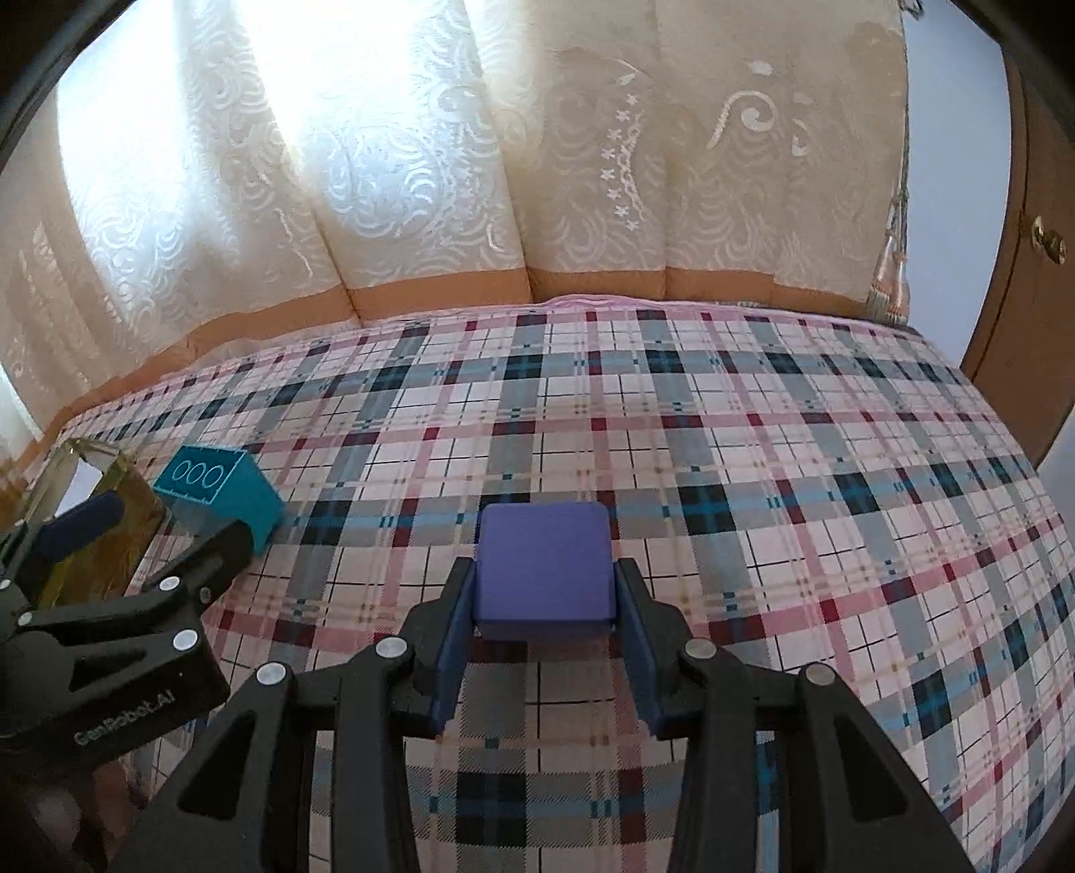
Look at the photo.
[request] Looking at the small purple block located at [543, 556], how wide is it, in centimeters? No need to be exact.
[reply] About 4cm, judging by the image.
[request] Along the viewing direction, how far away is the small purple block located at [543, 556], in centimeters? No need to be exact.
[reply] I'd say 11cm.
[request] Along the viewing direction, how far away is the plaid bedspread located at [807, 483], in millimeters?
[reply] About 164mm from the camera.
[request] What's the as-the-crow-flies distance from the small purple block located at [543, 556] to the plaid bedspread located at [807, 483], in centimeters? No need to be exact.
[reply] ~13cm
